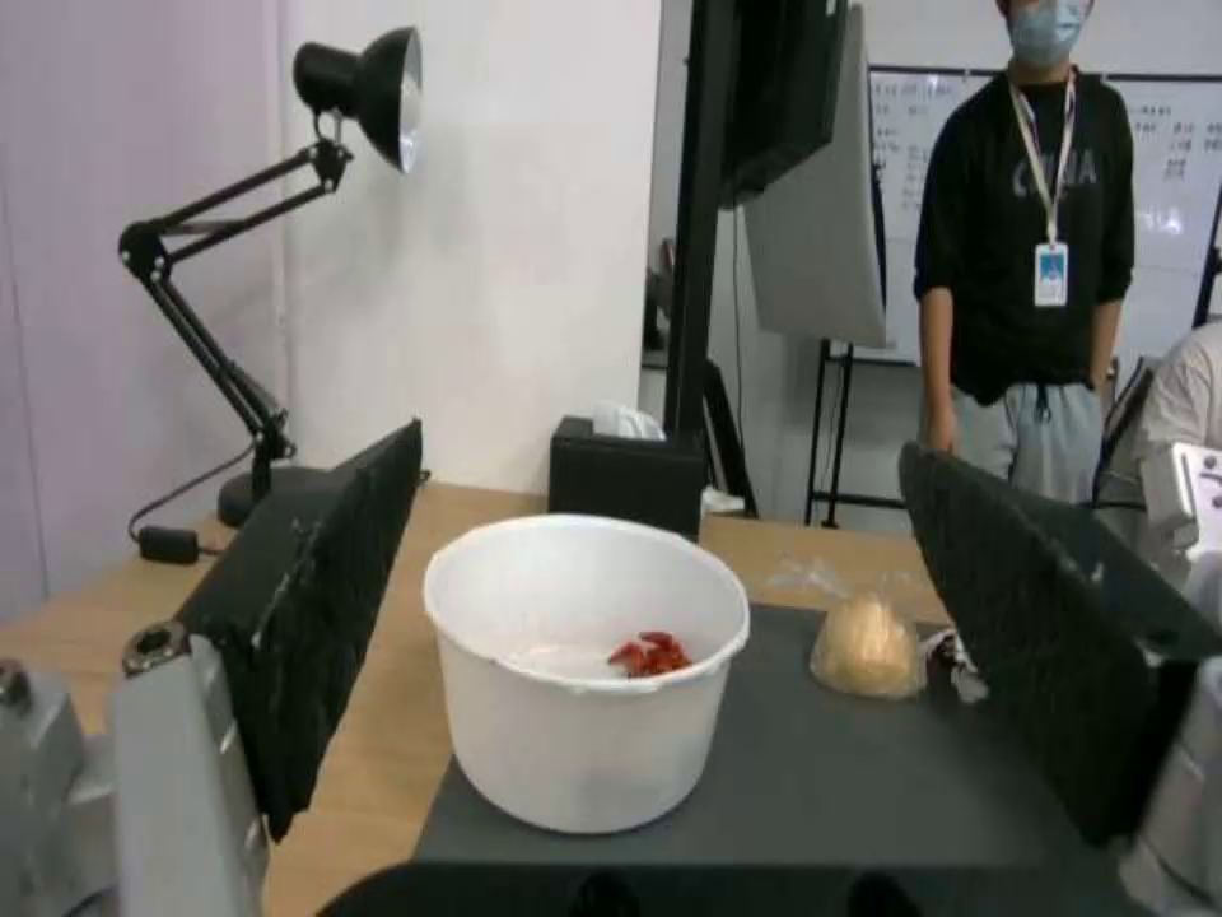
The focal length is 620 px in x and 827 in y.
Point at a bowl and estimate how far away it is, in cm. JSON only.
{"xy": [574, 746], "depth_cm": 36.7}
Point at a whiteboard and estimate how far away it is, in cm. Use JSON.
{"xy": [1172, 112], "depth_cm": 255.4}
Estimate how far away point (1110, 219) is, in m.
1.548
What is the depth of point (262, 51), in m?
0.858
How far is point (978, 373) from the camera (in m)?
1.650
